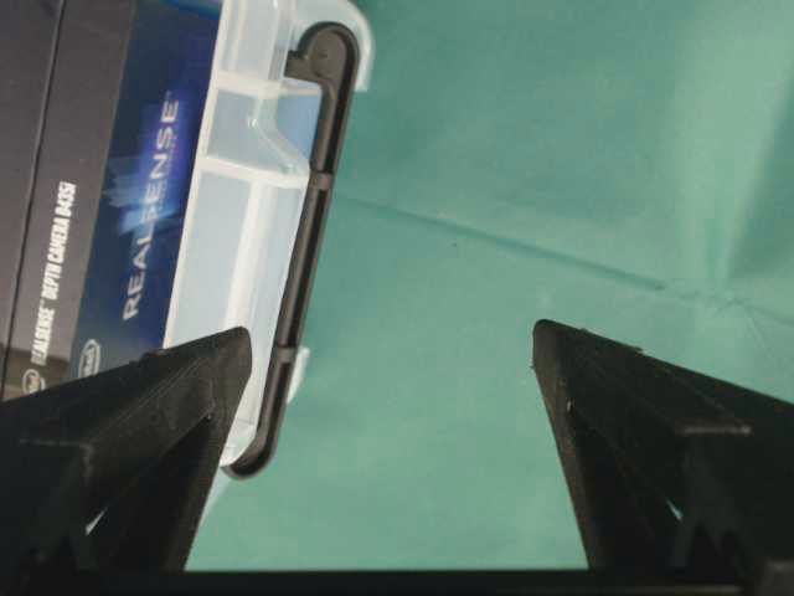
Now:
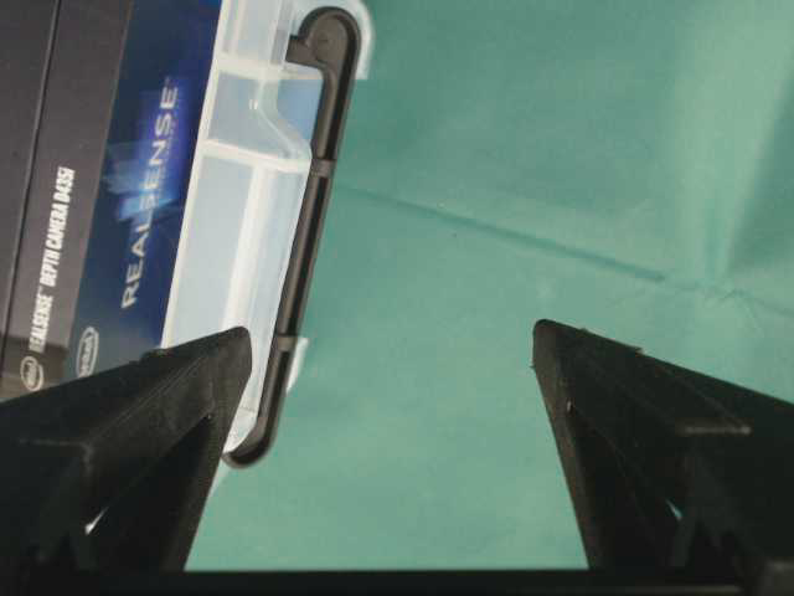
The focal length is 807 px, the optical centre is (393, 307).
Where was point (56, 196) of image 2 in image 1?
[57, 211]
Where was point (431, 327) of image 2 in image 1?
[431, 336]
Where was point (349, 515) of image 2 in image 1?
[350, 525]
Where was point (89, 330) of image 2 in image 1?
[91, 343]
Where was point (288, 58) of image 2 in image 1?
[287, 74]
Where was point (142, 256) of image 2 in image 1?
[143, 268]
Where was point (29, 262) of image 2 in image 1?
[30, 276]
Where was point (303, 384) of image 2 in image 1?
[304, 394]
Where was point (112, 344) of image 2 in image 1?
[113, 355]
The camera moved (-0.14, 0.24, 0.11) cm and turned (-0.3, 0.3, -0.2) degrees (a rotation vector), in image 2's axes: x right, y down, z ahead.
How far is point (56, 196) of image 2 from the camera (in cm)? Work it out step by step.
Match in image 1: (57, 211)
Lens distortion: small
Corrected for the turn = (57, 211) rotated by (0.3, -0.3, 0.2) degrees = (52, 205)
Shift in y = 205 - 196 = 9 px, too small to triangulate
Depth by eye ≈ 24.8 cm
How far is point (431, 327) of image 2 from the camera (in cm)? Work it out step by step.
Match in image 1: (431, 336)
Lens distortion: small
Corrected for the turn = (431, 336) rotated by (0.3, -0.3, 0.2) degrees = (427, 332)
Shift in y = 332 - 327 = 5 px, too small to triangulate
Depth by eye ≈ 37.0 cm
